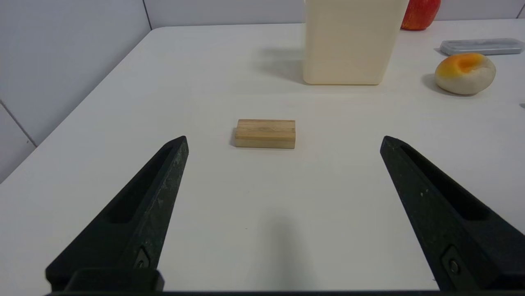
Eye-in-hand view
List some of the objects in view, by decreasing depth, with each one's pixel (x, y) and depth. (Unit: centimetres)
- gray plastic object: [500, 46]; 43.4 cm
- cream plastic container: [348, 42]; 32.3 cm
- white and orange egg: [469, 73]; 31.8 cm
- wooden block: [265, 133]; 27.2 cm

